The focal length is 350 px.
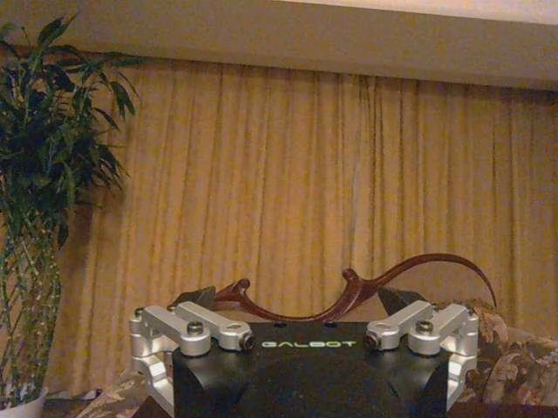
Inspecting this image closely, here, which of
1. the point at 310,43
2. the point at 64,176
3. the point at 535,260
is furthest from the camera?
the point at 535,260

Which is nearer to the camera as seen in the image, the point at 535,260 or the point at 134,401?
the point at 134,401

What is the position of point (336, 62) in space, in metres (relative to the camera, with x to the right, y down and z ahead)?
(0.372, -1.010, 2.290)

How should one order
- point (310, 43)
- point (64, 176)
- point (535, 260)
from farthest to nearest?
1. point (535, 260)
2. point (310, 43)
3. point (64, 176)

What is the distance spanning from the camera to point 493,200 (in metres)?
2.480

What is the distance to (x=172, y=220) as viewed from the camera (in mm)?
2317

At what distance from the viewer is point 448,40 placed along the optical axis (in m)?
1.928

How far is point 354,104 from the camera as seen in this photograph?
8.116ft

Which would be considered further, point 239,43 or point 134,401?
point 239,43

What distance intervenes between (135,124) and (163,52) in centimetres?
51.6

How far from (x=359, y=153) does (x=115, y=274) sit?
1853mm

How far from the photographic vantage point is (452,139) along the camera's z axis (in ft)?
8.245

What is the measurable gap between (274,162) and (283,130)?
0.243 metres

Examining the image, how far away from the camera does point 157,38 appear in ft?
6.911

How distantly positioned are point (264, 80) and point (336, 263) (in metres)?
1.387

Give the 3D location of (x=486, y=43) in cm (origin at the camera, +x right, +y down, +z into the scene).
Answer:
(116.8, -96.2, 193.5)

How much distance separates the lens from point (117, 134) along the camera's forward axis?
2.339 metres

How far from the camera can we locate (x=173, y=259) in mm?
2300

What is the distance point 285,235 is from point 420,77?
58.73 inches

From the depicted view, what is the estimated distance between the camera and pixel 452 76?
239.9 cm

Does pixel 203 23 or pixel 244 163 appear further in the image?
pixel 244 163

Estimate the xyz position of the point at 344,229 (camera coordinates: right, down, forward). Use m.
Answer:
(0.443, 0.114, 2.366)

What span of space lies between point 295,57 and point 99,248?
5.915ft
